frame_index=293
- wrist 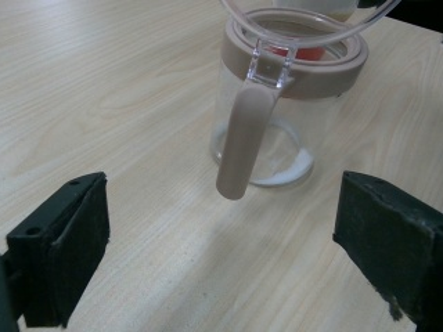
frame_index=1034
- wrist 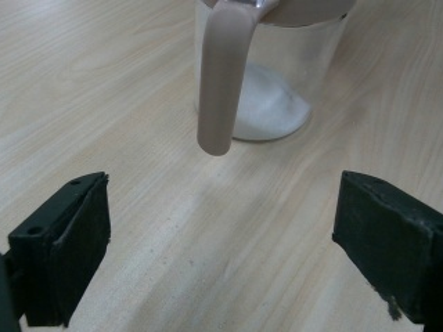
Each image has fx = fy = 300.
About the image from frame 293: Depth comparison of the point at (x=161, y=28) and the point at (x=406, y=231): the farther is the point at (x=161, y=28).
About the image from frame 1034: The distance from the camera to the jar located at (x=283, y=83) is 160 mm.
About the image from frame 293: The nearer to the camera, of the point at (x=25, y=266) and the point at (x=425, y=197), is the point at (x=25, y=266).
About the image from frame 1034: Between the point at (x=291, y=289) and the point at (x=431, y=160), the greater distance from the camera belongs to the point at (x=431, y=160).
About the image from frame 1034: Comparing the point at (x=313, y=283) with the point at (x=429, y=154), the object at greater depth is the point at (x=429, y=154).
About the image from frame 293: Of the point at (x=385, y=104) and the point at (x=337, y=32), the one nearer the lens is the point at (x=337, y=32).
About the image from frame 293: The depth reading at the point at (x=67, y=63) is 289 mm.
